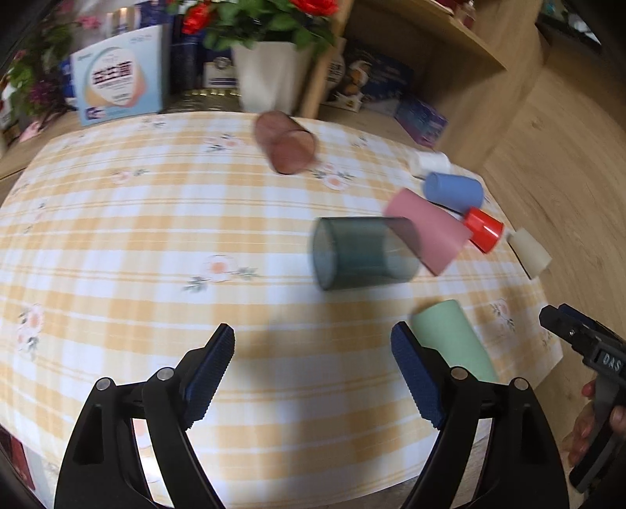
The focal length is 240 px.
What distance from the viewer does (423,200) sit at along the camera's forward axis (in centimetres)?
27.0

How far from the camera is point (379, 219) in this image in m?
0.217

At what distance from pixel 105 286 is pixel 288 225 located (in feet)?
0.690

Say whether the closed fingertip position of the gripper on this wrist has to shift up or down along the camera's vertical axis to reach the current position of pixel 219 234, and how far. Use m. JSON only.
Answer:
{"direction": "up", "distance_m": 0.062}

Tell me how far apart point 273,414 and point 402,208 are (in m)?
0.255

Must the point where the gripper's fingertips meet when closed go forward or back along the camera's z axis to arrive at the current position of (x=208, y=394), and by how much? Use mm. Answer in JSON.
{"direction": "back", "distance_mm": 61}

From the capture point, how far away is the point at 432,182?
359mm

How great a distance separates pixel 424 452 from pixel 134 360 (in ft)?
0.900

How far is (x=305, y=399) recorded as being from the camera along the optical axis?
17.0cm

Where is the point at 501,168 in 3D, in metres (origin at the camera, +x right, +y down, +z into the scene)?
(0.545, -0.261, 0.492)

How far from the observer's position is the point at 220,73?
50.3 centimetres

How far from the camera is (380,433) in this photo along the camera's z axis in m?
0.163

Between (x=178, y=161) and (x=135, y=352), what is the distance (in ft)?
0.861

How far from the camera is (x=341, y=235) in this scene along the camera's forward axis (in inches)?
7.52

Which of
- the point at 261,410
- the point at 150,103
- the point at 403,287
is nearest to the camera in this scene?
the point at 261,410

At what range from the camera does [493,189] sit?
21.09 inches

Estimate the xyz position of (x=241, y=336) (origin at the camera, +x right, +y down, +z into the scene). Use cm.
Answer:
(-5.8, 6.3, 18.7)

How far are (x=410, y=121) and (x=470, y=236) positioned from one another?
1.913ft

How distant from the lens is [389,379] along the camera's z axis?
195mm

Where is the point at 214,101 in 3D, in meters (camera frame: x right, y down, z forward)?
(-0.251, -0.409, 0.485)

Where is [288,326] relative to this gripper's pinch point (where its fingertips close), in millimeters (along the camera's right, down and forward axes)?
(-20, 22, 72)

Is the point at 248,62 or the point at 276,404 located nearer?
the point at 276,404

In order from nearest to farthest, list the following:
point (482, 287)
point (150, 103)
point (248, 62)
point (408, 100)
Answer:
point (482, 287), point (248, 62), point (150, 103), point (408, 100)

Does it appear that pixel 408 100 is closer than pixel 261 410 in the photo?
No

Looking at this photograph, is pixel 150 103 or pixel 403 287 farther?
pixel 150 103

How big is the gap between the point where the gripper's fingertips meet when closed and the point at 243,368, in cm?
8.5

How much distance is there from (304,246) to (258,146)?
0.178m
